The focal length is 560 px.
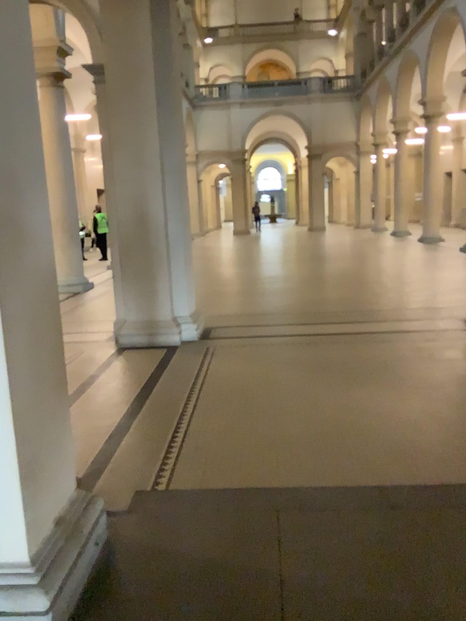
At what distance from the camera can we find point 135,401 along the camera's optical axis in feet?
14.7

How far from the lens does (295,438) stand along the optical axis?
3670 millimetres

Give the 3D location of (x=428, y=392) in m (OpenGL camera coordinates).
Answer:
(1.53, -0.64, -4.37)

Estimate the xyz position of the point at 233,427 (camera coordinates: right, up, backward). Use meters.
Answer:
(0.01, -0.81, -3.88)

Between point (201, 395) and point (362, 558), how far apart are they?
228cm

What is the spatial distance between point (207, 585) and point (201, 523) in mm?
450

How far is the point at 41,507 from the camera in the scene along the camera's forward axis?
7.16 feet

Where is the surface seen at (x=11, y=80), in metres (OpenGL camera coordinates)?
(-0.78, 0.81, -1.95)

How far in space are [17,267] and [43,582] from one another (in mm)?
1179

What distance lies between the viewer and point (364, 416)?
3972 mm

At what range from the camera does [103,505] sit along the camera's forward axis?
2.93 meters

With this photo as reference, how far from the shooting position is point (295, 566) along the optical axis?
2407 mm

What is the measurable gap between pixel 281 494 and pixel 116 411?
173 centimetres

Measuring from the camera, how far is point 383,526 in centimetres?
266

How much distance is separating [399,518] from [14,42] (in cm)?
263

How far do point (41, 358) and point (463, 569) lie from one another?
76.3 inches

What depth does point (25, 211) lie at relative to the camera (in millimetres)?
2059

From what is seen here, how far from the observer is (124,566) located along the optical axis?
8.14ft
